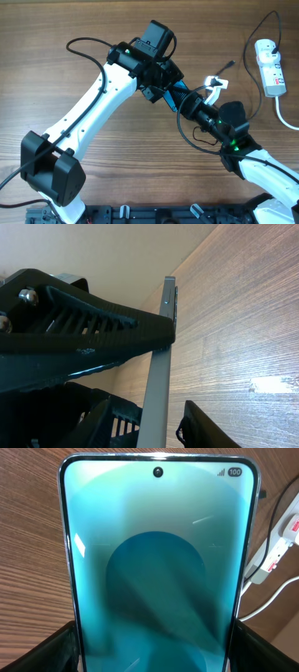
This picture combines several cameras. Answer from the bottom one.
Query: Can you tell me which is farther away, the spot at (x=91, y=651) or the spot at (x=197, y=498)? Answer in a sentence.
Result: Of the spot at (x=91, y=651) and the spot at (x=197, y=498), the one sitting further away is the spot at (x=91, y=651).
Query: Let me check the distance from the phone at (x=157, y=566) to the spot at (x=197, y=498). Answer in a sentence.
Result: The phone at (x=157, y=566) and the spot at (x=197, y=498) are 29 mm apart.
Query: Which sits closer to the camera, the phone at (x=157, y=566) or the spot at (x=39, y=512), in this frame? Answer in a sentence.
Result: Of the two, the phone at (x=157, y=566) and the spot at (x=39, y=512), the one nearest the camera is the phone at (x=157, y=566).
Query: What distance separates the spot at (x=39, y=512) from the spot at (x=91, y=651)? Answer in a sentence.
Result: The straight-line distance between the spot at (x=39, y=512) and the spot at (x=91, y=651) is 168 mm.
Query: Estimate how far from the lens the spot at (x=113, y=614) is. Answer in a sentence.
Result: Judging by eye, the spot at (x=113, y=614) is 87 mm from the camera.
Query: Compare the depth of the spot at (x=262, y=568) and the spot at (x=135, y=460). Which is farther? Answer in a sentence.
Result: Depth comparison of the spot at (x=262, y=568) and the spot at (x=135, y=460): the farther is the spot at (x=262, y=568).
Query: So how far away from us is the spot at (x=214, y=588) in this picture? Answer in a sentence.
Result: The spot at (x=214, y=588) has a depth from the camera of 82 mm.
